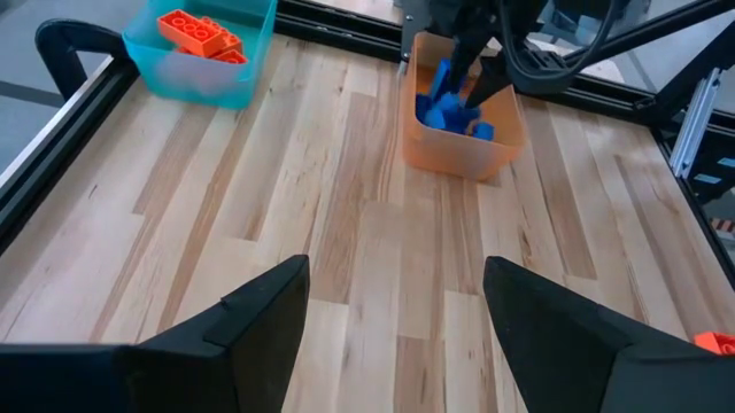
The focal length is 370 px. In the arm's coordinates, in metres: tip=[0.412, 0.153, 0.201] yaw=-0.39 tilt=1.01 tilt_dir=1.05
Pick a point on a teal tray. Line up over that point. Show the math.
Teal tray: pixel (187, 78)
Where the gripper would land: (331, 404)
Gap right in the image ≈ -0.175 m
Gap up in the image ≈ 0.298 m
Image right, in the arm's axes = (cos(yaw), sin(yaw)) = (cos(-0.39), sin(-0.39)) = (0.925, -0.380)
Image up, in the arm's axes = (-sin(yaw), cos(yaw)) = (0.380, 0.925)
Move = gap right × image right + gap up × image up = -0.175 × (0.925, -0.380) + 0.298 × (0.380, 0.925) = (-0.049, 0.342) m
Goal = tip + move = (0.412, 0.153) + (-0.049, 0.342) = (0.363, 0.495) m
Length of the move = √((-0.049)² + 0.342²) = 0.345 m
Already lined up (within 0.02 m)? 0.345 ≥ 0.02, so no
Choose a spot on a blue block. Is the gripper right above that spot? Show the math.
Blue block: pixel (486, 127)
Where the gripper would land: (331, 404)
Gap right in the image ≈ 0.169 m
Gap up in the image ≈ 0.303 m
Image right, in the arm's axes = (cos(yaw), sin(yaw)) = (cos(-0.39), sin(-0.39)) = (0.925, -0.380)
Image up, in the arm's axes = (-sin(yaw), cos(yaw)) = (0.380, 0.925)
Move = gap right × image right + gap up × image up = 0.169 × (0.925, -0.380) + 0.303 × (0.380, 0.925) = (0.271, 0.216) m
Goal = tip + move = (0.412, 0.153) + (0.271, 0.216) = (0.683, 0.369) m
Length of the move = √(0.271² + 0.216²) = 0.347 m
Lined up (within 0.02 m)? 0.347 ≥ 0.02, so no
